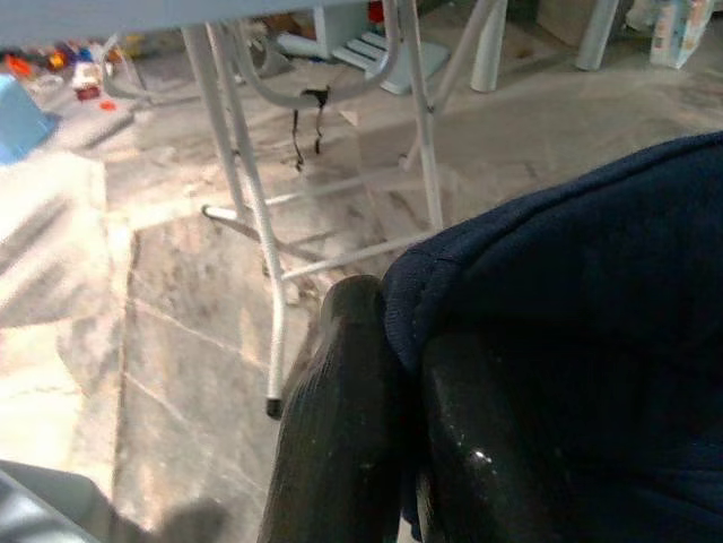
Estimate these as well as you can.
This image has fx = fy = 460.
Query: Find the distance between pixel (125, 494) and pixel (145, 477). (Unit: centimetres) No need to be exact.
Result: 3 centimetres
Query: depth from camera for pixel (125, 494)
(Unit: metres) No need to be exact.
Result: 0.75 metres
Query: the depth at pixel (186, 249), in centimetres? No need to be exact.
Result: 109 centimetres
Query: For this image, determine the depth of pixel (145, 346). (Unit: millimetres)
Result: 925 millimetres
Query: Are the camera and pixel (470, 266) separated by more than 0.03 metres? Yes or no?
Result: yes
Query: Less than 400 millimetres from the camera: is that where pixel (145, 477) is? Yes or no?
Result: no
